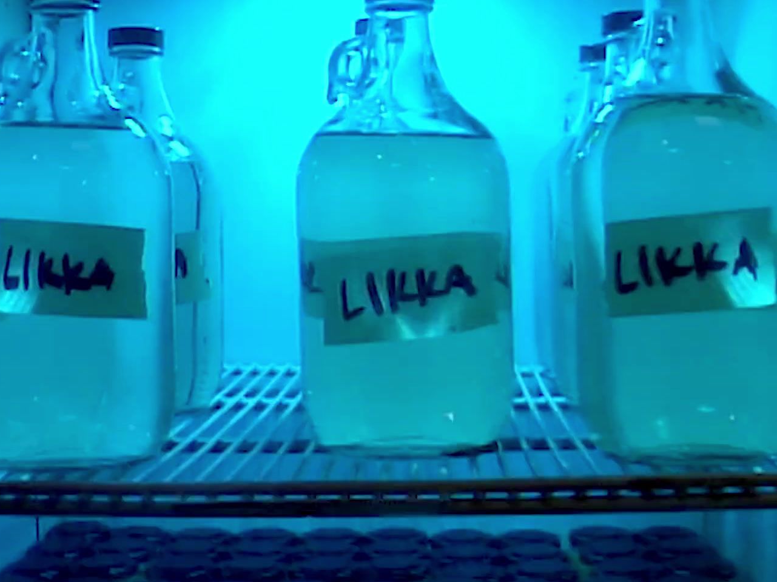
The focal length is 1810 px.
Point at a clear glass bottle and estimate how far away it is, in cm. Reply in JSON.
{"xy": [62, 259], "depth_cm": 101.4}
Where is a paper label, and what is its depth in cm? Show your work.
Location: (404, 285)
Edges: (302, 292), (507, 280)
Apparent size = sqrt((507 - 302)**2 + (292 - 280)**2) = 205 px
True size ~ 11.4 cm
Distance from the camera = focal length * true size / apparent size = 1810 * 11.4 / 205 = 100.7 cm
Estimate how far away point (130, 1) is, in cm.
137.4
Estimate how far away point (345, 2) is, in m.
1.357
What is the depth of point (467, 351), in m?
1.029
